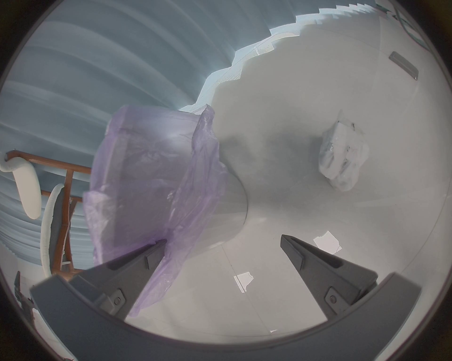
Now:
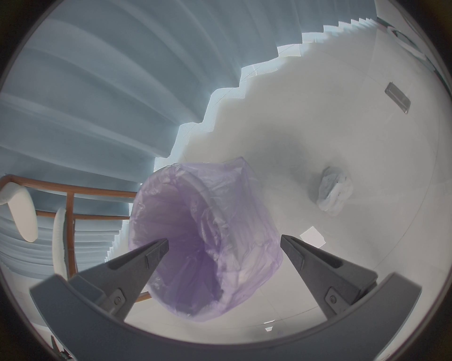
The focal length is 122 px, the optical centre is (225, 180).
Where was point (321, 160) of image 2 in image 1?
[323, 122]
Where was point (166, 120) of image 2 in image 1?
[162, 105]
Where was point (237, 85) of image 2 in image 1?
[230, 66]
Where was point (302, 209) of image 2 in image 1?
[300, 183]
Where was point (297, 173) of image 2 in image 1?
[292, 139]
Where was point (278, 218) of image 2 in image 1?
[269, 197]
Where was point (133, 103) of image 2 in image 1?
[130, 89]
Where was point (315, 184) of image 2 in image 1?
[317, 150]
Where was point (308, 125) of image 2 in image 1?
[304, 89]
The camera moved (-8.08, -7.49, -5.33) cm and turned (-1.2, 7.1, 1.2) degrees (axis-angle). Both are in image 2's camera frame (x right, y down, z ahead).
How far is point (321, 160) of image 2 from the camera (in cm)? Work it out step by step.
Same point in image 1: (323, 122)
Lens distortion: too large to triangulate
Estimated depth ≈ 27.0 cm
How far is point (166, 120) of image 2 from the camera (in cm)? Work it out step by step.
Same point in image 1: (162, 105)
Lens distortion: too large to triangulate
Estimated depth ≈ 44.0 cm
